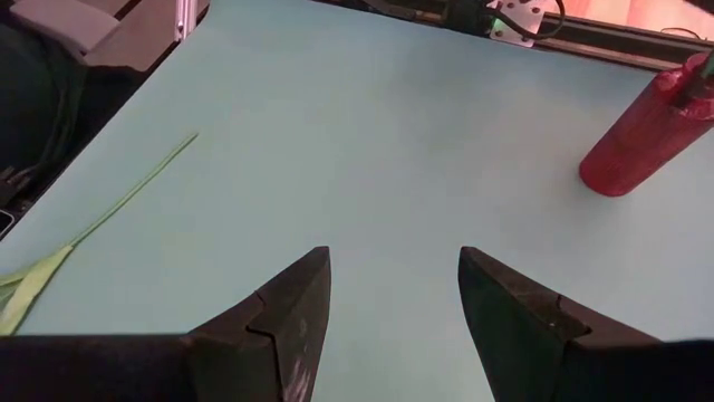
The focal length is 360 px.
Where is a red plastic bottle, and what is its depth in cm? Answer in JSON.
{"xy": [667, 117], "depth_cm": 25.7}
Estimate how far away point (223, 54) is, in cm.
47.9
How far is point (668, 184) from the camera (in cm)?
35.3
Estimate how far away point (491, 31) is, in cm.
43.6
